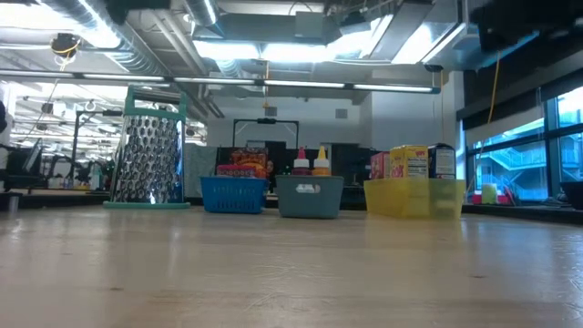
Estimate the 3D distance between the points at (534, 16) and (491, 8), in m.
0.039
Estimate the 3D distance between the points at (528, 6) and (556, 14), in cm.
2.4
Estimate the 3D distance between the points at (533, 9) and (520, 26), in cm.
1.7
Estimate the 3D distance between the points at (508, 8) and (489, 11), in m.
0.017
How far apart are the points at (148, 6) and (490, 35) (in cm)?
48.5
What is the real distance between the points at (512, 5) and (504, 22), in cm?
1.6
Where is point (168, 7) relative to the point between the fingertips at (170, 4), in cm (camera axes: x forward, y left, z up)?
0.0, 0.3, -0.5
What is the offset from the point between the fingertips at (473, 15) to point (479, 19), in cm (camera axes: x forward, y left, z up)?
-0.4, -0.4, -0.7
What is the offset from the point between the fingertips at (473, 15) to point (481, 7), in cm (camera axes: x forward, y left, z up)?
-0.6, -0.5, 0.4
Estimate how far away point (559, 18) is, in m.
0.283
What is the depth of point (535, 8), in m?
0.294
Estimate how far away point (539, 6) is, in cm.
29.4
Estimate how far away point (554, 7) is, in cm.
28.5
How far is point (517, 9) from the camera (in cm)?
29.4
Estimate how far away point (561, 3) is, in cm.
27.8
